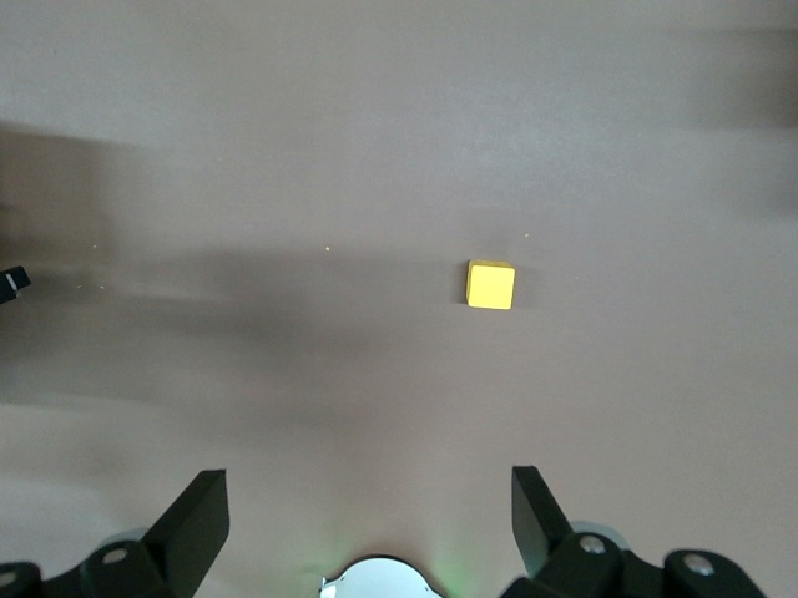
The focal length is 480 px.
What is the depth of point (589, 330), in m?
0.609
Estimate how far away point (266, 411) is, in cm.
67.0
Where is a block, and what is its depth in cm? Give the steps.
Location: (490, 284)
Edges: (488, 308), (492, 260)
Apparent size = √((492 − 488)² + (308 − 260)²) = 48 px
Actual size ≈ 5.5 cm
Distance from the camera = focal length × actual size / apparent size = 480 × 5.5 / 48 = 55.0 cm
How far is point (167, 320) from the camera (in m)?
0.650
